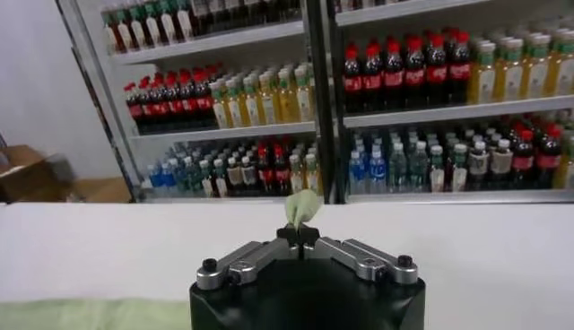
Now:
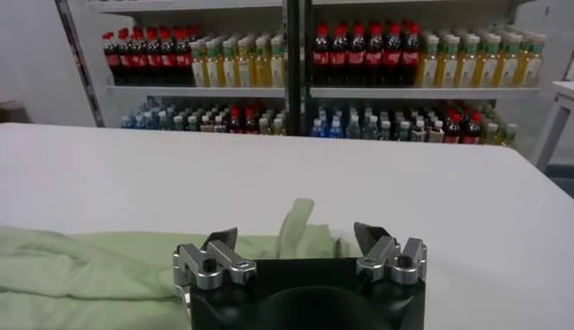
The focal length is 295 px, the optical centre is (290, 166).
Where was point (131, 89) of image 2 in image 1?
[155, 137]
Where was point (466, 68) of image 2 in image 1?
[535, 74]
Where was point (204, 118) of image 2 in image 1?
[230, 161]
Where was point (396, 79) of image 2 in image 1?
[445, 97]
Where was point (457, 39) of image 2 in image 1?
[519, 41]
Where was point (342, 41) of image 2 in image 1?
[375, 62]
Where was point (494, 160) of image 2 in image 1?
out of view
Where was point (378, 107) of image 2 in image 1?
[423, 129]
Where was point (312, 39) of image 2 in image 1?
[340, 63]
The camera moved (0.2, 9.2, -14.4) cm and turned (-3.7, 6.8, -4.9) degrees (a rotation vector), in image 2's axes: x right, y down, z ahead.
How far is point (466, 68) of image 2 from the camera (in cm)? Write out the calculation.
Same point in image 1: (535, 74)
Lens distortion: small
Without the rotation = (535, 74) rotated by (3.7, -6.8, 4.9) degrees = (492, 80)
Shift in x = 492 - 466 = 26 px
Pixels from centre = 492 - 290 = 202 px
Depth = (focal length × move right - pixels from centre × move ahead) / shift = (295 × 0.2 - 202 × (-14.4)) / 26 = (59 - (-2908.8)) / 26 = 2967.8 / 26 = 114.1 cm
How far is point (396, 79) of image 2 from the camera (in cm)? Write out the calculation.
Same point in image 1: (445, 97)
Lens distortion: small
Without the rotation = (445, 97) rotated by (3.7, -6.8, 4.9) degrees = (411, 93)
Shift in x = 411 - 396 = 15 px
Pixels from centre = 411 - 290 = 121 px
Depth = (focal length × move right - pixels from centre × move ahead) / shift = (295 × 0.2 - 121 × (-14.4)) / 15 = (59 - (-1742.4)) / 15 = 1801.4 / 15 = 120.1 cm
